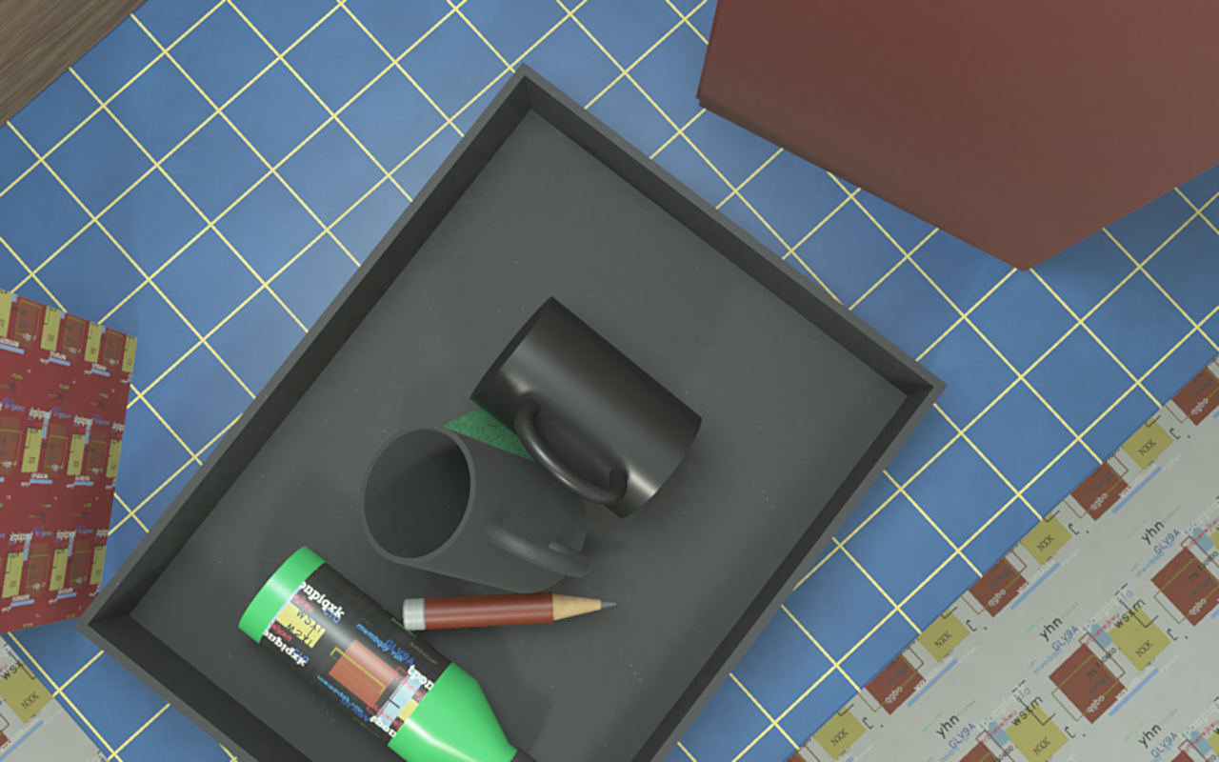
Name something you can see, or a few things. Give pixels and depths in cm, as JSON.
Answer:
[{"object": "marker", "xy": [495, 610], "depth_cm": 83.7}]

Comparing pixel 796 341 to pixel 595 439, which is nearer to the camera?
pixel 595 439

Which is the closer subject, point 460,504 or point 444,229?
point 460,504

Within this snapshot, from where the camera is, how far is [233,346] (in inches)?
35.31

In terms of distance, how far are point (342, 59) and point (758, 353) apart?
1.030ft

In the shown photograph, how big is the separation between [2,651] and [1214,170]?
1.34 m

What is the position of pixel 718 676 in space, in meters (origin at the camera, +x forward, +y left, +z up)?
(0.807, -0.060, -0.162)

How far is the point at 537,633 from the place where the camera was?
88.0 centimetres

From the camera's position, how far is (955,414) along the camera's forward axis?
89.5cm

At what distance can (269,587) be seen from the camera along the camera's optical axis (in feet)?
2.70

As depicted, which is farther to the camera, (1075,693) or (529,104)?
(1075,693)

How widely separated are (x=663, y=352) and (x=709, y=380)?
0.03 metres

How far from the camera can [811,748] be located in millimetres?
1630

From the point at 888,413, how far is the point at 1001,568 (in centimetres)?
82.4

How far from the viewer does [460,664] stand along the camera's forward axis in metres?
0.88

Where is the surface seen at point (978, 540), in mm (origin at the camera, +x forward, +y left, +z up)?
(889, -222, -96)

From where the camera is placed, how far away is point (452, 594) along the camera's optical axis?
0.88m

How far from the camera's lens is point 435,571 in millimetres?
751
